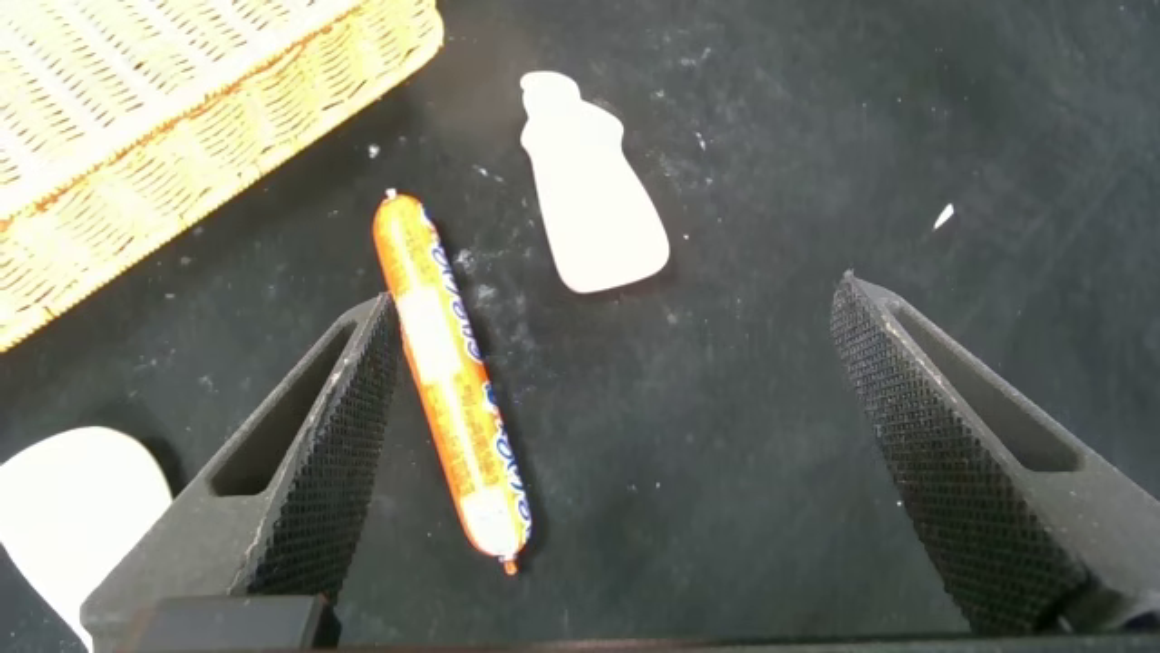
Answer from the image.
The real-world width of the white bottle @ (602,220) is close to 5 cm.
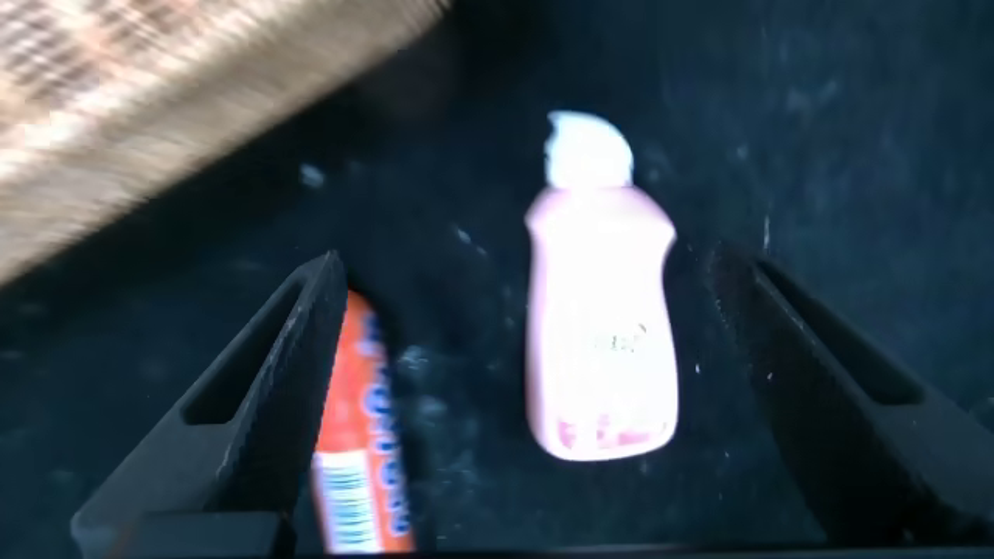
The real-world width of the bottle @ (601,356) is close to 5 cm.
